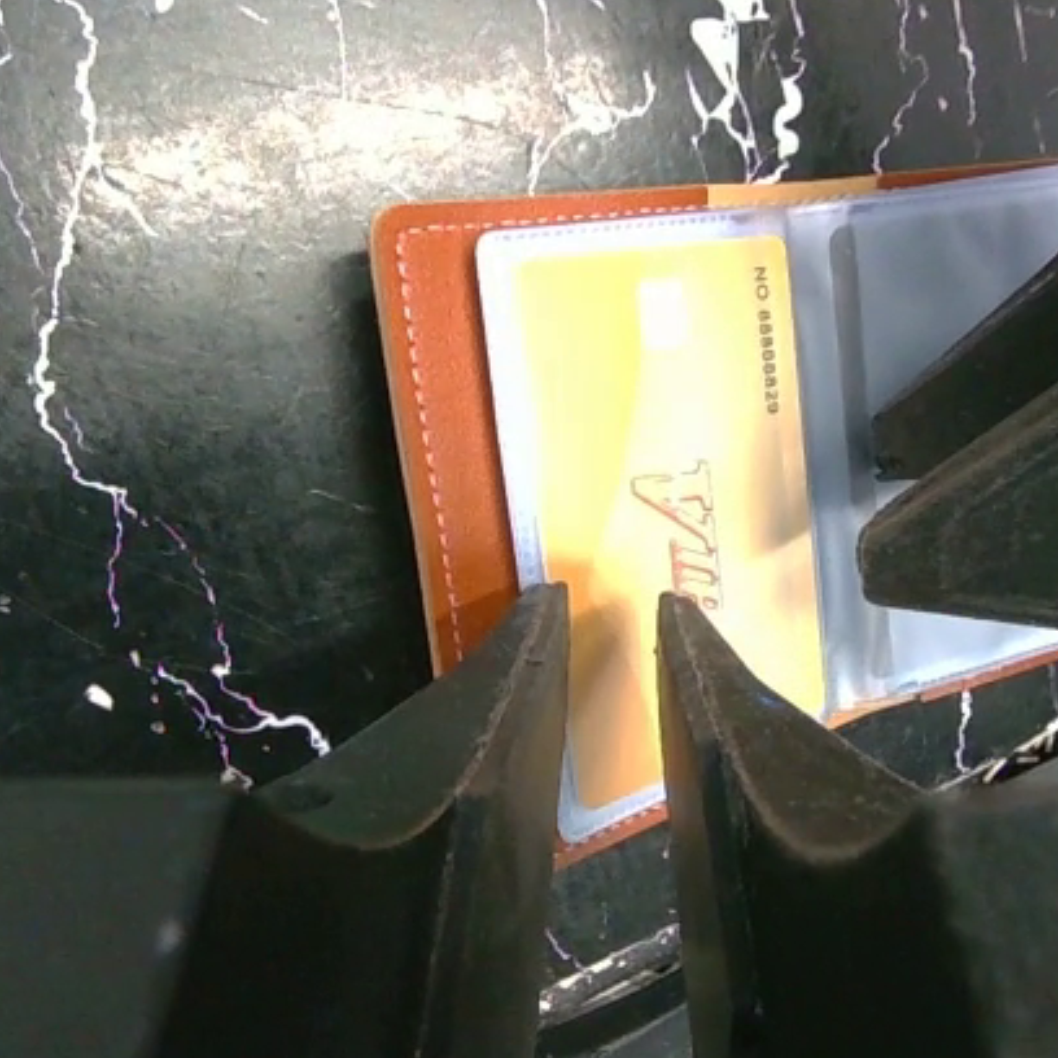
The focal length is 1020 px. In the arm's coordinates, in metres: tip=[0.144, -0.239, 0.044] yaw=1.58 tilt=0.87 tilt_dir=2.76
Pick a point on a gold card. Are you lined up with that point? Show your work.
Gold card: at (659, 348)
Spot straight below the gripper: (590, 608)
Error right in the picture ≈ 0.012 m
Error up in the picture ≈ 0.039 m
Picture right, in the arm's axes = (cos(yaw), sin(yaw)) = (cos(1.58), sin(1.58)) = (-0.009, 1.000)
Picture up, in the arm's axes = (-sin(yaw), cos(yaw)) = (-1.000, -0.009)
Move = error right × picture right + error up × picture up = 0.012 × (-0.009, 1.000) + 0.039 × (-1.000, -0.009) = (-0.039, 0.012) m
Goal = tip + move = (0.144, -0.239) + (-0.039, 0.012) = (0.105, -0.227) m
Distance to move = √((-0.039)² + 0.012²) = 0.041 m
Lined up (within 0.02 m)? 0.041 ≥ 0.02, so no
